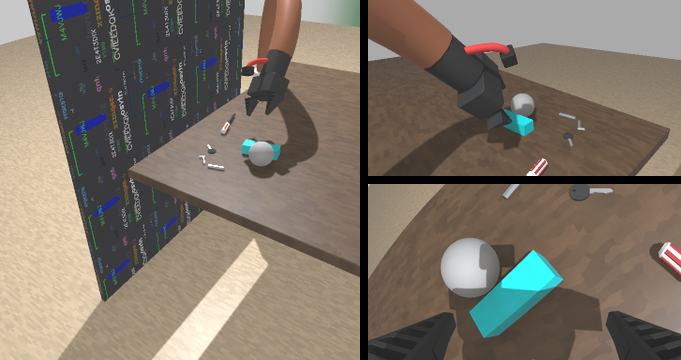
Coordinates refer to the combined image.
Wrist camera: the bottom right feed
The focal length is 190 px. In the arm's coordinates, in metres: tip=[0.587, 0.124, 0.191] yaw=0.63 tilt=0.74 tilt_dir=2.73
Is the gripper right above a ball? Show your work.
Ball: pixel (470, 267)
Where the gripper would land if lowered straight down: (569, 314)
Error right in the image: about -0.079 m
Error up in the image: about 0.044 m
Image right, in the arm's axes = (cos(yaw), sin(yaw)) = (cos(0.63), sin(0.63)) = (0.808, 0.589)
Image up, in the arm's axes = (-sin(yaw), cos(yaw)) = (-0.589, 0.808)
Move = error right * image right + error up * image up = -0.079 * (0.808, 0.589) + 0.044 * (-0.589, 0.808) = (-0.090, -0.011) m
Goal = tip + move = (0.587, 0.124) + (-0.090, -0.011) = (0.497, 0.113) m
Distance to move = sqrt((-0.090)^2 + (-0.011)^2) = 0.091 m
Lined up (within 0.02 m)? 0.091 >= 0.02, so no
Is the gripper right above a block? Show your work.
Block: pixel (515, 294)
Where the gripper would land if lowered straight down: (569, 314)
Error right in the image: about -0.046 m
Error up in the image: about 0.020 m
Image right, in the arm's axes = (cos(yaw), sin(yaw)) = (cos(0.63), sin(0.63)) = (0.808, 0.589)
Image up, in the arm's axes = (-sin(yaw), cos(yaw)) = (-0.589, 0.808)
Move = error right * image right + error up * image up = -0.046 * (0.808, 0.589) + 0.020 * (-0.589, 0.808) = (-0.049, -0.011) m
Goal = tip + move = (0.587, 0.124) + (-0.049, -0.011) = (0.538, 0.113) m
Distance to move = sqrt((-0.049)^2 + (-0.011)^2) = 0.050 m
Lined up (within 0.02 m)? 0.050 >= 0.02, so no
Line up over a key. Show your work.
Key: pixel (586, 191)
Where the gripper would land if lowered straight down: (569, 314)
Error right in the image: about 0.028 m
Error up in the image: about 0.130 m
Image right, in the arm's axes = (cos(yaw), sin(yaw)) = (cos(0.63), sin(0.63)) = (0.808, 0.589)
Image up, in the arm's axes = (-sin(yaw), cos(yaw)) = (-0.589, 0.808)
Move = error right * image right + error up * image up = 0.028 * (0.808, 0.589) + 0.130 * (-0.589, 0.808) = (-0.054, 0.122) m
Goal = tip + move = (0.587, 0.124) + (-0.054, 0.122) = (0.533, 0.246) m
Distance to move = sqrt((-0.054)^2 + 0.122^2) = 0.133 m
Lined up before moving (within 0.02 m)? 0.133 >= 0.02, so no
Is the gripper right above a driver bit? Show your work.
Driver bit: pixel (515, 184)
Where the gripper would land if lowered straight down: (569, 314)
Error right in the image: about -0.060 m
Error up in the image: about 0.164 m
Image right, in the arm's axes = (cos(yaw), sin(yaw)) = (cos(0.63), sin(0.63)) = (0.808, 0.589)
Image up, in the arm's axes = (-sin(yaw), cos(yaw)) = (-0.589, 0.808)
Move = error right * image right + error up * image up = -0.060 * (0.808, 0.589) + 0.164 * (-0.589, 0.808) = (-0.145, 0.097) m
Goal = tip + move = (0.587, 0.124) + (-0.145, 0.097) = (0.442, 0.221) m
Distance to move = sqrt((-0.145)^2 + 0.097^2) = 0.174 m
Lined up (within 0.02 m)? 0.174 >= 0.02, so no
